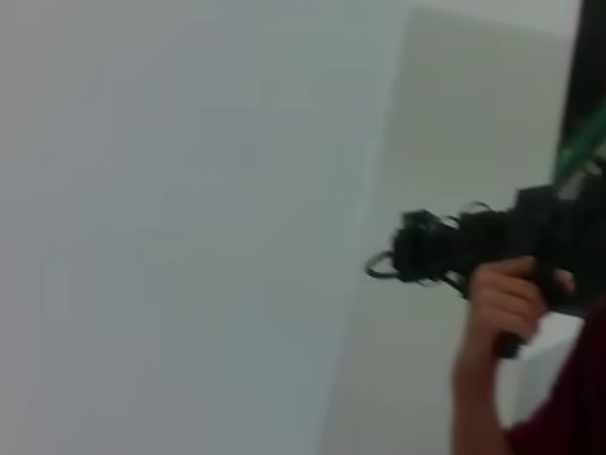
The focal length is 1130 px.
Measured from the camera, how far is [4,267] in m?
0.835

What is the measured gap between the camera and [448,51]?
1.929 metres

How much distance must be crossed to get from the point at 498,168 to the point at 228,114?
1.051 metres

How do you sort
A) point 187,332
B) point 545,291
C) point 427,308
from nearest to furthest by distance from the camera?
point 187,332 < point 545,291 < point 427,308

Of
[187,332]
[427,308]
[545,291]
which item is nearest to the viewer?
[187,332]

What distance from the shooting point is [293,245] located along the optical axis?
33.88 inches

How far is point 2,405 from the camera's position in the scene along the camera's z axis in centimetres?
80.4

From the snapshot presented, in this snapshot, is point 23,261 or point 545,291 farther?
point 545,291

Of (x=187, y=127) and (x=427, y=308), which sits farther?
(x=427, y=308)

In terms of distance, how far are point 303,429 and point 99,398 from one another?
0.476 feet

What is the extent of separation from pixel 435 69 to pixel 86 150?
1.135 m

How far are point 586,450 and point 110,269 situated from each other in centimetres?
54.6

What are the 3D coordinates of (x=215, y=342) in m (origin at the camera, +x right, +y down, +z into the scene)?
(-0.064, 0.084, 0.831)

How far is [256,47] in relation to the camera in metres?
0.914

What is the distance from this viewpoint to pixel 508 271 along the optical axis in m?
1.054

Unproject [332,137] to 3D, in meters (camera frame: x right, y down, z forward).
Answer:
(0.023, -0.071, 0.894)

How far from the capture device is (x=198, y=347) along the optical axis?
2.722ft

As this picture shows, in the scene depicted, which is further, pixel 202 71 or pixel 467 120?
pixel 467 120

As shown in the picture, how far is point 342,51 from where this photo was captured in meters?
0.921

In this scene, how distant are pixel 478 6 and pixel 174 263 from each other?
1251mm

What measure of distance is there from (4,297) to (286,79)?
27.2 cm

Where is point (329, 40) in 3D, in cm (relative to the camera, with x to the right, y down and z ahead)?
(2.1, -15.2, 92.3)

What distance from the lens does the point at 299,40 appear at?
92.0cm
